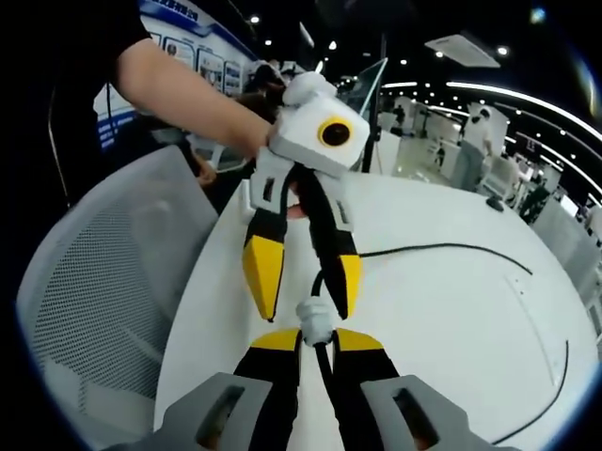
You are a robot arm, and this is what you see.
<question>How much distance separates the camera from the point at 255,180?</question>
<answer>The depth of the point at 255,180 is 145 millimeters.</answer>
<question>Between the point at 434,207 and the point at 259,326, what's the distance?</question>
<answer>The point at 434,207 and the point at 259,326 sit about 504 millimeters from each other.</answer>
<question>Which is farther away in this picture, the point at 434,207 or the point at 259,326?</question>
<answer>Of the pair the point at 434,207 and the point at 259,326, the one farther out is the point at 434,207.</answer>
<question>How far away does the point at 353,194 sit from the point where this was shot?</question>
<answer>The picture puts the point at 353,194 at a depth of 466 millimeters.</answer>
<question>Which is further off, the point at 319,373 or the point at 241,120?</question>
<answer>Of the point at 319,373 and the point at 241,120, the one with the larger depth is the point at 241,120.</answer>
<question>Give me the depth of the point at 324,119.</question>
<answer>The camera depth at the point at 324,119 is 134 millimeters.</answer>
